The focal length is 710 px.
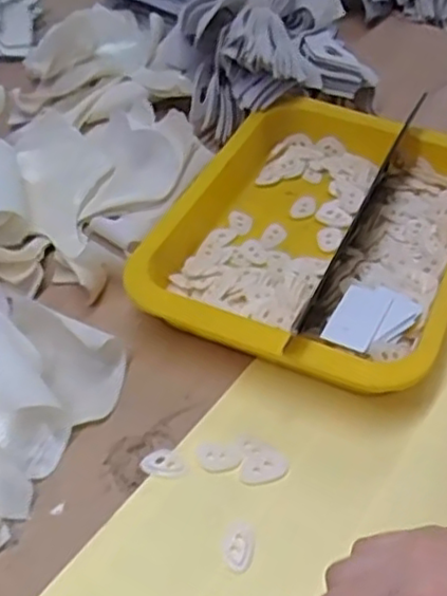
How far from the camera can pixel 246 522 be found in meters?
0.371

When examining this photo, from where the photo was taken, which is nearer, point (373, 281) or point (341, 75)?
point (373, 281)

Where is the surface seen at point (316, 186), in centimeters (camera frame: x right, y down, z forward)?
(7.3, -8.6, 54.9)

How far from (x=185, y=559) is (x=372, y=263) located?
23.4 cm

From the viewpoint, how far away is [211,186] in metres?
0.519

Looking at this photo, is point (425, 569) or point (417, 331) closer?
point (425, 569)

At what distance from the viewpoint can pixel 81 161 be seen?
1.875 ft

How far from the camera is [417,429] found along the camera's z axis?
403 mm

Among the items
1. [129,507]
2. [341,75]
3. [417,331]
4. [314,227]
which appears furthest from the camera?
[341,75]

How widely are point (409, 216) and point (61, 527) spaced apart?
316mm

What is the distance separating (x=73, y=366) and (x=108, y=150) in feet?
0.681

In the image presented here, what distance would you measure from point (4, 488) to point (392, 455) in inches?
8.21

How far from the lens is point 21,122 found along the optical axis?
1.998ft

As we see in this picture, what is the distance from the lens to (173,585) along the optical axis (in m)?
0.347

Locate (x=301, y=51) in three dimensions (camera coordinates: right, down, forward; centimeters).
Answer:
(6.6, -20.4, 59.0)

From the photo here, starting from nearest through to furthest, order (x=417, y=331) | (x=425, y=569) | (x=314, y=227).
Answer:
(x=425, y=569) < (x=417, y=331) < (x=314, y=227)

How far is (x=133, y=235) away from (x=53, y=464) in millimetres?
180

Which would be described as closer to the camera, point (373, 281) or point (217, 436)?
point (217, 436)

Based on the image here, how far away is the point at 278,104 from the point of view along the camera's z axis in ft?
1.838

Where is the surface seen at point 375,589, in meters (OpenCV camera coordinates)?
(0.064, 0.123, 0.292)

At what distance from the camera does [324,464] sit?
393mm

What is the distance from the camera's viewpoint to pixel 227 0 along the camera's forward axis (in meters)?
0.554

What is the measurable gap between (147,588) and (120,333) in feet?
0.545
